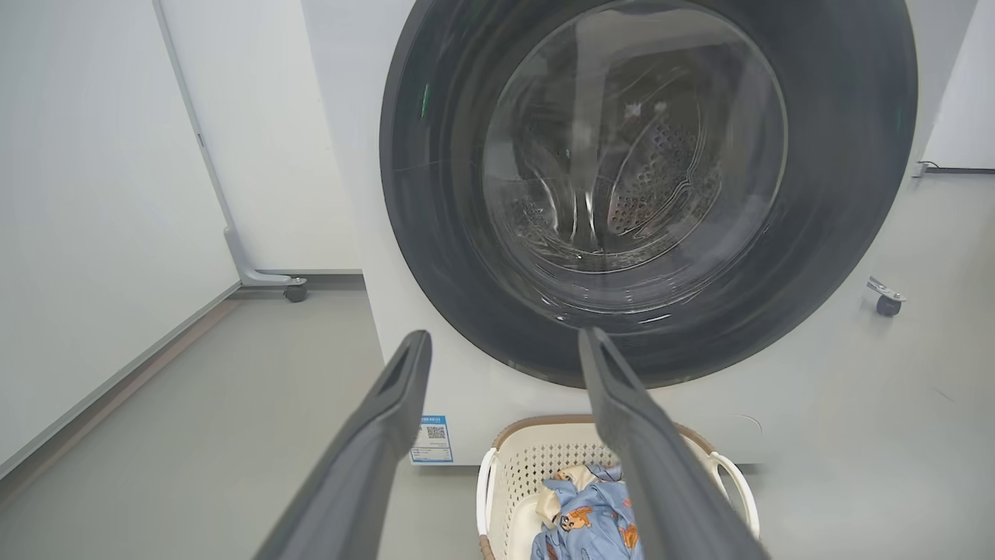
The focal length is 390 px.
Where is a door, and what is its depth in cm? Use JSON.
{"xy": [434, 234], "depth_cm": 40.4}
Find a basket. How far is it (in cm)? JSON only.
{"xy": [528, 459], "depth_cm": 53.7}
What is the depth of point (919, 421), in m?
0.654
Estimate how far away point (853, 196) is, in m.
0.357
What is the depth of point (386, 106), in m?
0.339
